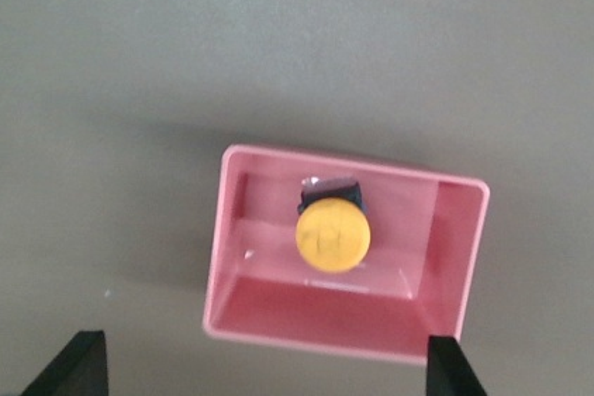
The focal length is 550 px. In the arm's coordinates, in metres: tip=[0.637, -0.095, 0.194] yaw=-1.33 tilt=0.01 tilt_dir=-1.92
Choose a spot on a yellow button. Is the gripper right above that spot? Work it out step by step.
Yellow button: at (334, 229)
Where the gripper would land: (285, 203)
Gap right in the image ≈ 0.027 m
Gap up in the image ≈ 0.005 m, after correcting for the viewing angle (in raw pixels, the point is below the landing spot)
Image right, in the arm's axes = (cos(yaw), sin(yaw)) = (cos(-1.33), sin(-1.33)) = (0.238, -0.971)
Image up, in the arm's axes = (-sin(yaw), cos(yaw)) = (0.971, 0.238)
Move = gap right * image right + gap up * image up = 0.027 * (0.238, -0.971) + 0.005 * (0.971, 0.238) = (0.011, -0.025) m
New position = tip + move = (0.637, -0.095) + (0.011, -0.025) = (0.648, -0.120) m
Length of the move = sqrt(0.011^2 + (-0.025)^2) = 0.027 m
Lined up (within 0.02 m)? 0.027 >= 0.02, so no
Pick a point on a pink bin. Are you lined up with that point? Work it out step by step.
Pink bin: at (377, 310)
Where the gripper would land: (285, 203)
Gap right in the image ≈ 0.059 m
Gap up in the image ≈ -0.068 m
Image right, in the arm's axes = (cos(yaw), sin(yaw)) = (cos(-1.33), sin(-1.33)) = (0.238, -0.971)
Image up, in the arm's axes = (-sin(yaw), cos(yaw)) = (0.971, 0.238)
Move = gap right * image right + gap up * image up = 0.059 * (0.238, -0.971) + (-0.068) * (0.971, 0.238) = (-0.052, -0.073) m
New position = tip + move = (0.637, -0.095) + (-0.052, -0.073) = (0.585, -0.168) m
Length of the move = sqrt((-0.052)^2 + (-0.073)^2) = 0.090 m
Lined up (within 0.02 m)? 0.090 >= 0.02, so no
